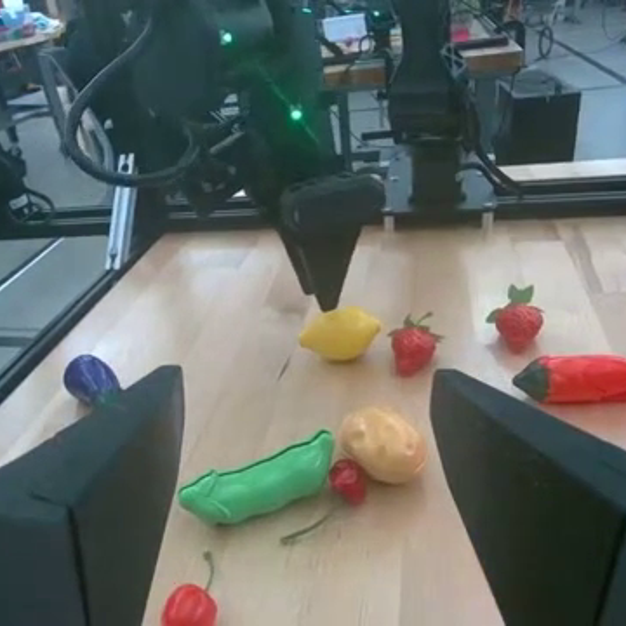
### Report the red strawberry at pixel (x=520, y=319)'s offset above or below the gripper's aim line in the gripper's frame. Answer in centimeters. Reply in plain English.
The gripper's vertical error to the red strawberry at pixel (x=520, y=319), expressed in its own frame, is 9.9 cm down.

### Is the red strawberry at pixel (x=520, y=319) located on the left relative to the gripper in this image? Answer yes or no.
no

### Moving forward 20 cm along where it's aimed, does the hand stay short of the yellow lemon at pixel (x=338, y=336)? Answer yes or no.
yes

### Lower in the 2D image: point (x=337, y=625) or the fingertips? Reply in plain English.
Point (x=337, y=625) is lower in the 2D image.

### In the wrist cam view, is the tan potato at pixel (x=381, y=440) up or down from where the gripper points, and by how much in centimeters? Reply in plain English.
The TCP, moving up or down in the tool frame to center on the tan potato at pixel (x=381, y=440), needs to go 12.7 cm down.

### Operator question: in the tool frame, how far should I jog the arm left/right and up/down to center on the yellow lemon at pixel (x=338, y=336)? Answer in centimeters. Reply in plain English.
Aligning the claw with the yellow lemon at pixel (x=338, y=336) in the end effector's frame takes 5.0 cm right and 11.4 cm down.

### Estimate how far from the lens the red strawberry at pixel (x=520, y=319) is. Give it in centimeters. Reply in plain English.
As far as I can tell, the red strawberry at pixel (x=520, y=319) is 42.0 cm from the camera.

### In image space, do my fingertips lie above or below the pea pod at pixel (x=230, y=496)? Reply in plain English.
The fingertips appear above the pea pod at pixel (x=230, y=496) in the photo.

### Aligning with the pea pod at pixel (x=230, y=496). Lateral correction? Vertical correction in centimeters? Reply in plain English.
To point right at the pea pod at pixel (x=230, y=496), I need to shift 2.6 cm left and 15.2 cm down.

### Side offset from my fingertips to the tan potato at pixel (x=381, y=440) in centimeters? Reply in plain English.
The horizontal offset in the image from the tool tip to the tan potato at pixel (x=381, y=440) is 6.0 cm right.

